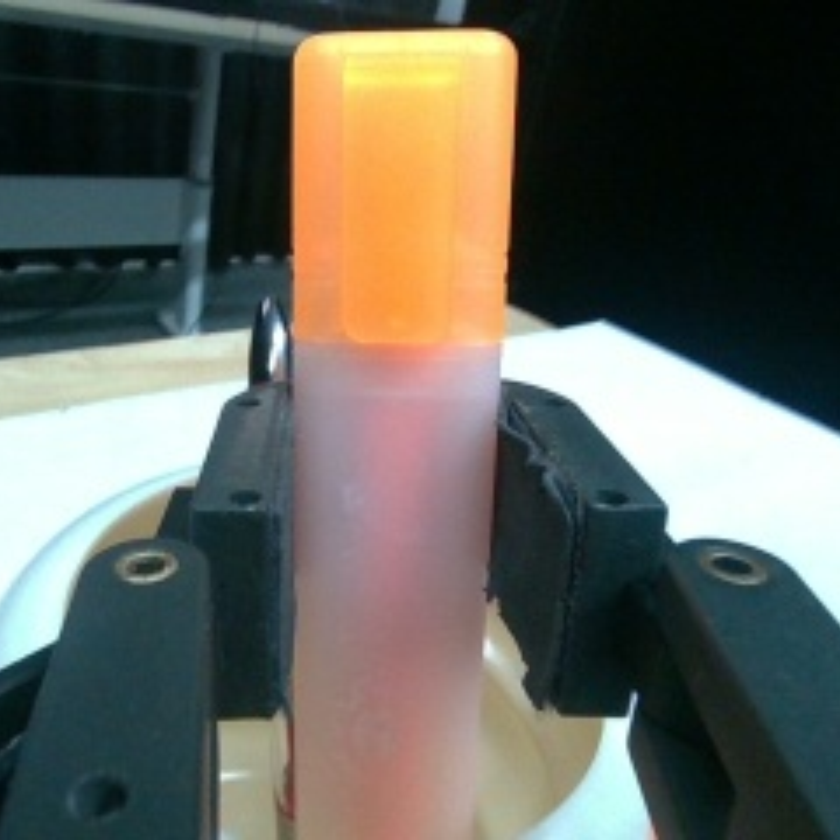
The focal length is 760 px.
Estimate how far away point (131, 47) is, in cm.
165.6
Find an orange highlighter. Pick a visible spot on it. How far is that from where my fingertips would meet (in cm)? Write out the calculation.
Where the fingertips would meet: at (386, 471), depth ≈ 11.4 cm
Orange highlighter: at (400, 162), depth ≈ 7.4 cm
Ahead = object depth - fingertip depth = 7.4 - 11.4 = -4.0 cm
Right of the fingertips ≈ -0.2 cm
Down from the fingertips ≈ -3.3 cm
Straight-line distance = √(ahead² + right² + down²) = √((-4.0)² + (-0.2)² + (-3.3)²) = 5.2 cm
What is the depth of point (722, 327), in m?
0.971
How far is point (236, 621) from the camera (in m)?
0.074
